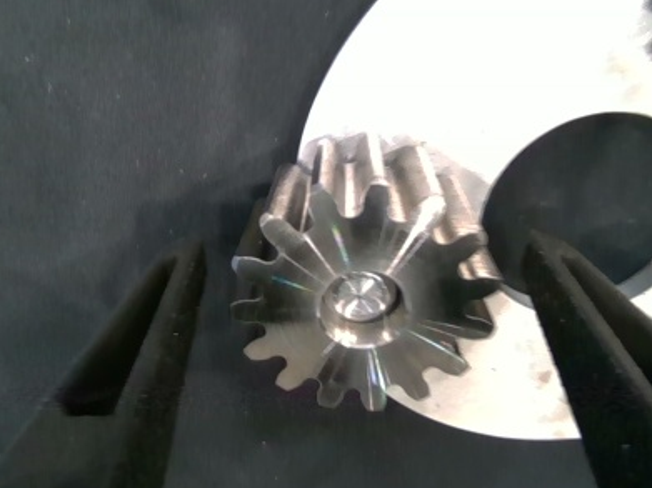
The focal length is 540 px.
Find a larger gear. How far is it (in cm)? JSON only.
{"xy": [379, 278], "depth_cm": 10.4}
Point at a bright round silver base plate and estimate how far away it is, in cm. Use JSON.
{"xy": [486, 57], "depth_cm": 10.8}
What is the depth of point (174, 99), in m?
0.124
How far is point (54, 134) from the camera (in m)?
0.129
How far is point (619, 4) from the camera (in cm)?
10.2
